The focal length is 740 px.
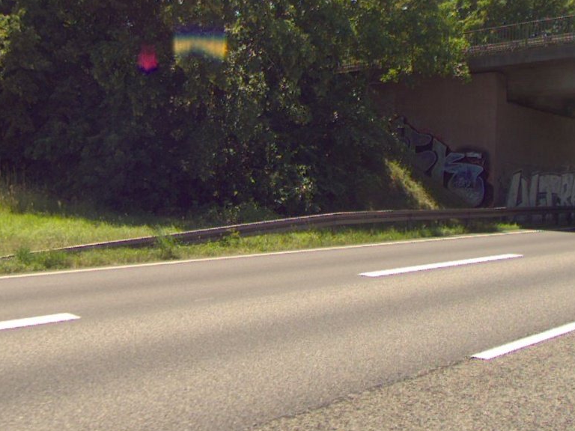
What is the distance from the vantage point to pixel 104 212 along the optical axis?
2176 cm

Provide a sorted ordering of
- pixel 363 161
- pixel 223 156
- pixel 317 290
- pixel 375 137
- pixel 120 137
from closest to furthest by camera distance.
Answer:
pixel 317 290, pixel 120 137, pixel 223 156, pixel 375 137, pixel 363 161

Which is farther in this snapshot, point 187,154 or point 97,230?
point 187,154

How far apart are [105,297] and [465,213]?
62.1 feet

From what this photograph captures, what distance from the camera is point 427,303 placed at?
9714 millimetres

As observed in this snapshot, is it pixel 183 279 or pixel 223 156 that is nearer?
pixel 183 279

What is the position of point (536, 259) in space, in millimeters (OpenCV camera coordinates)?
(4764, 805, 15887)

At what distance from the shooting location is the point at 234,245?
16427 mm

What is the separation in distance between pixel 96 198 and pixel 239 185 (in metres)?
5.01

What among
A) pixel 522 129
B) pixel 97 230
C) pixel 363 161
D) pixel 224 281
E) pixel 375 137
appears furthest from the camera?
pixel 522 129

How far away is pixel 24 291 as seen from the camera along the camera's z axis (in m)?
9.44

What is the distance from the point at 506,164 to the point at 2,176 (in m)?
20.2

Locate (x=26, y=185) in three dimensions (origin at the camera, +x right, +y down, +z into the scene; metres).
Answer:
(-9.45, -1.03, 25.81)

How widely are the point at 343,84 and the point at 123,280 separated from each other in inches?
918

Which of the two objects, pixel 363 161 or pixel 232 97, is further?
pixel 363 161

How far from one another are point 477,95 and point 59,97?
17.4 metres

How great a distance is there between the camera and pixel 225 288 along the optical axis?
409 inches

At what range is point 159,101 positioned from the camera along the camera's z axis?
2369 cm

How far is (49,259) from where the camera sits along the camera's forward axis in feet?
41.0

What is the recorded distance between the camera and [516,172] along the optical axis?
33.3 m

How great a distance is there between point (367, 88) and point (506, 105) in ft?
17.9

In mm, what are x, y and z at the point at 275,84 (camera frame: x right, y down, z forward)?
(-450, -4349, 25768)

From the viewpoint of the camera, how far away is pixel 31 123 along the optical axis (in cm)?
2628
